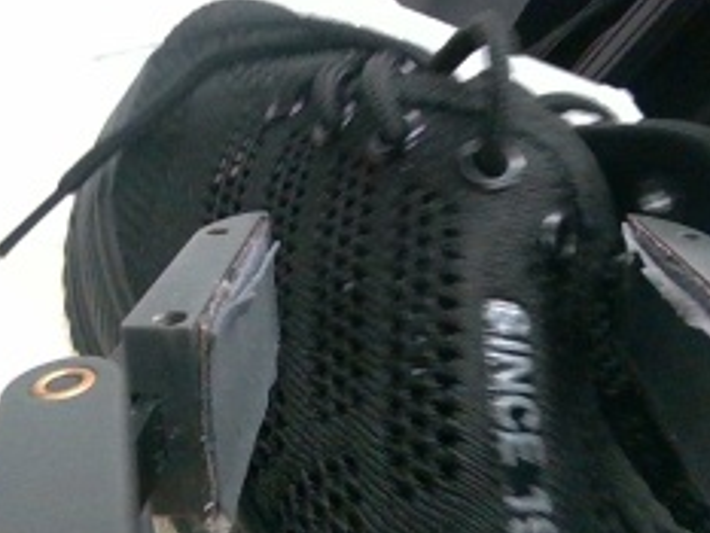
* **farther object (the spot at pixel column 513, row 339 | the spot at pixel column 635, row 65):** spot at pixel column 635, row 65
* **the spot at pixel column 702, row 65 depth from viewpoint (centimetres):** 138
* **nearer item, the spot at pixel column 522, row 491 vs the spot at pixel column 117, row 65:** spot at pixel column 522, row 491
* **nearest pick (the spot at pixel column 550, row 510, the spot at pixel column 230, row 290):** spot at pixel column 230, row 290
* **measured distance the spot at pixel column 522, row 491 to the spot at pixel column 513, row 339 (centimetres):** 3
